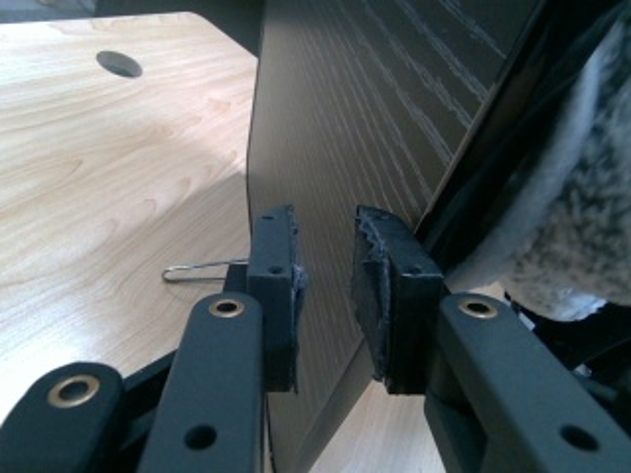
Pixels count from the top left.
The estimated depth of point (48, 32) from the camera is 0.425m.
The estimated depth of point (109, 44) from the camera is 0.467m.
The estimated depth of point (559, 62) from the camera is 0.068m.
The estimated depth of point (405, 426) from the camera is 0.330m.
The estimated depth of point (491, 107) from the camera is 0.073m.
